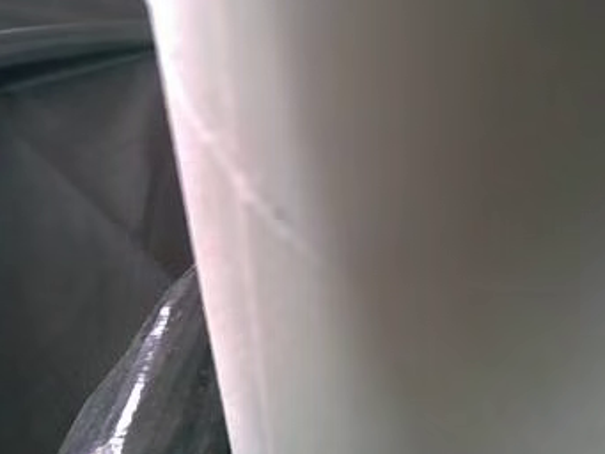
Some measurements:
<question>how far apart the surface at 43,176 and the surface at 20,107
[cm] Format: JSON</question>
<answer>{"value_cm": 3.7}</answer>
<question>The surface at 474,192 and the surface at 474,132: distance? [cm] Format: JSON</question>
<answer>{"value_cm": 0.4}</answer>
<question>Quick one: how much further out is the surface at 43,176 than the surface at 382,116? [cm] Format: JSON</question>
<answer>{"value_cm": 16.0}</answer>
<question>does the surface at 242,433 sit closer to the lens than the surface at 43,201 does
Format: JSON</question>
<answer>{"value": true}</answer>
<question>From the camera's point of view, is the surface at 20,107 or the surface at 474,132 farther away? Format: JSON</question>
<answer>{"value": "surface at 20,107"}</answer>
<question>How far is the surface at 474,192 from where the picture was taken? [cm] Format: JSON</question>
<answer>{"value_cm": 4.6}</answer>
